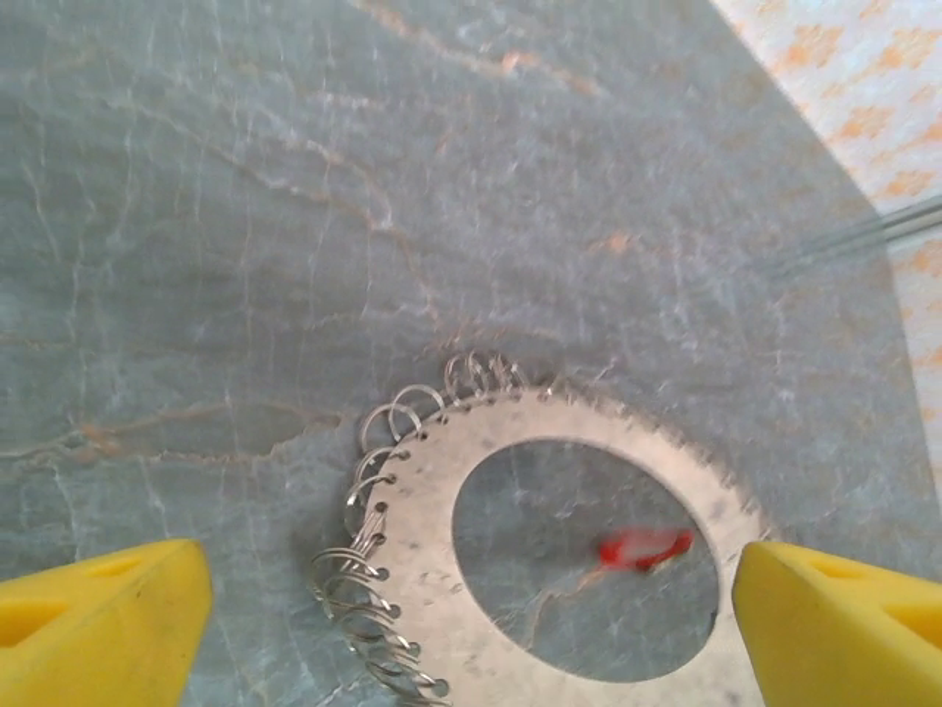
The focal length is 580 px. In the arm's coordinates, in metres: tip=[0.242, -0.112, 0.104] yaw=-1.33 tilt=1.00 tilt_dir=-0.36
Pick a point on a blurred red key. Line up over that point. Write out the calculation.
Blurred red key: pixel (643, 550)
Going straight down, the gripper lands at: (248, 560)
Error right in the image ≈ 0.191 m
Error up in the image ≈ 0.001 m
Image right, in the arm's axes = (cos(yaw), sin(yaw)) = (cos(-1.33), sin(-1.33)) = (0.238, -0.971)
Image up, in the arm's axes = (-sin(yaw), cos(yaw)) = (0.971, 0.238)
Move = error right · image right + error up · image up = 0.191 · (0.238, -0.971) + 0.001 · (0.971, 0.238) = (0.046, -0.185) m
New position = tip + move = (0.242, -0.112) + (0.046, -0.185) = (0.288, -0.297) m
Length of the move = √(0.046² + (-0.185)²) = 0.191 m
Already lined up (within 0.02 m)? 0.191 ≥ 0.02, so no
